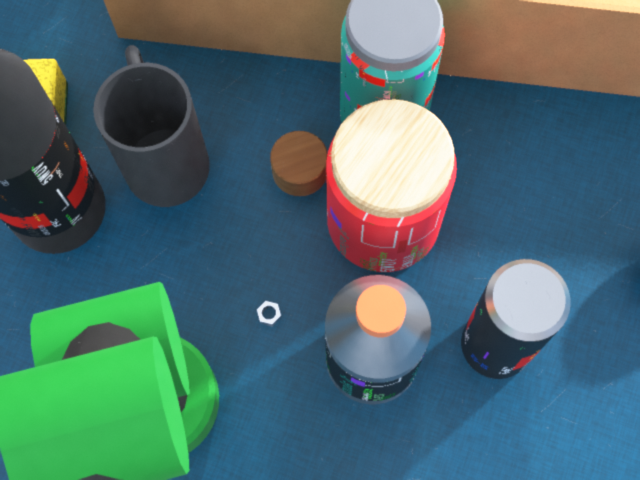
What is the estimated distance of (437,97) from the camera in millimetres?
817

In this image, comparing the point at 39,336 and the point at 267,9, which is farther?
the point at 267,9

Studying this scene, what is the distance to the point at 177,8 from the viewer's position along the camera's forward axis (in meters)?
0.780

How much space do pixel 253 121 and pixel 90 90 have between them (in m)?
0.137

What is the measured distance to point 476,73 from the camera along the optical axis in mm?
814

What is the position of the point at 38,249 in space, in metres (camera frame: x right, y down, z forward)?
(-0.216, 0.007, 0.772)

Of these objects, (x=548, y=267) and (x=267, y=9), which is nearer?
(x=548, y=267)

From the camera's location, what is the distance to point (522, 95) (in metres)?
0.816

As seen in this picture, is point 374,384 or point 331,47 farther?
point 331,47

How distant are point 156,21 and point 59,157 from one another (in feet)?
0.622

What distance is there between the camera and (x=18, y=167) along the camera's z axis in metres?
0.628

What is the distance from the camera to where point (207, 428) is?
71.6 cm

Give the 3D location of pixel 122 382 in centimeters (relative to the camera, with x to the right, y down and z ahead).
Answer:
(-9.0, 6.5, 45.6)

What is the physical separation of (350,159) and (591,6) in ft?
0.685

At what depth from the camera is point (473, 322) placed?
68.1 cm

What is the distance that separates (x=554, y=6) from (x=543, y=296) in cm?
21.9

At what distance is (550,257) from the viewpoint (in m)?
0.772
